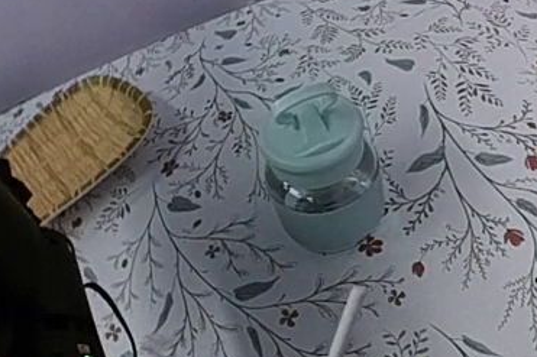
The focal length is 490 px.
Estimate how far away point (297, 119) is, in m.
0.297
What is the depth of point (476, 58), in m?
0.482
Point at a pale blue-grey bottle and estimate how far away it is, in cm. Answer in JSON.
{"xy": [323, 182], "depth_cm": 30.0}
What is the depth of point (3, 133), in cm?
52.9
